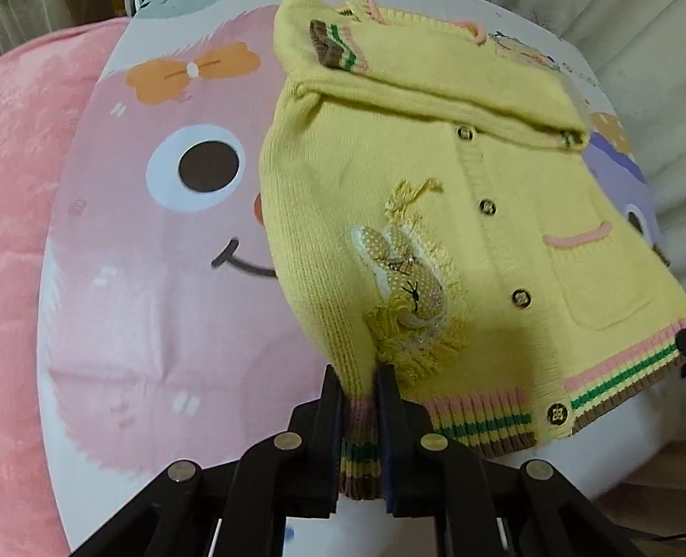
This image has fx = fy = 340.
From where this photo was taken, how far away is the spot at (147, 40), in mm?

Approximately 220 mm.

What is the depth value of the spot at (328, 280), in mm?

The spot at (328, 280) sits about 141 mm away.

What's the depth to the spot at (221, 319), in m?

It's roughly 0.186 m from the lens.

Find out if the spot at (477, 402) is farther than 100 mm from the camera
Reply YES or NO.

YES

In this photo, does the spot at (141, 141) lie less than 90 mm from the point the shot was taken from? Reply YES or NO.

NO

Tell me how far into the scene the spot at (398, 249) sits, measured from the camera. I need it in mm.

Around 177 mm.

